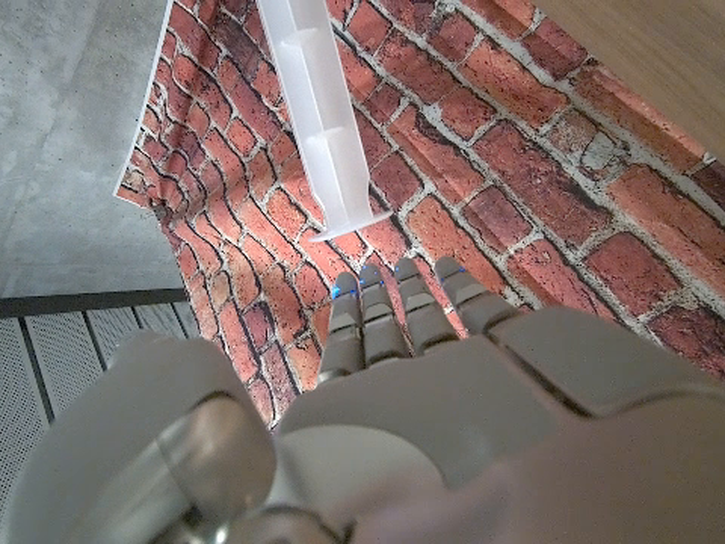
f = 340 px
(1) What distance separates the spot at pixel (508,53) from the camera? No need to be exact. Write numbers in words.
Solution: fifty-five centimetres
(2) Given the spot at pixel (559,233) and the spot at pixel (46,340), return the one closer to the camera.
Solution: the spot at pixel (559,233)
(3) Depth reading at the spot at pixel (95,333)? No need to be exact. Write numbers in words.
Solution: one hundred twenty-seven centimetres
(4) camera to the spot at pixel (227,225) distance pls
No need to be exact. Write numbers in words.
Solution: seventy-eight centimetres
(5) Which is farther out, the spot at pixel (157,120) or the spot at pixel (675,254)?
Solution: the spot at pixel (157,120)
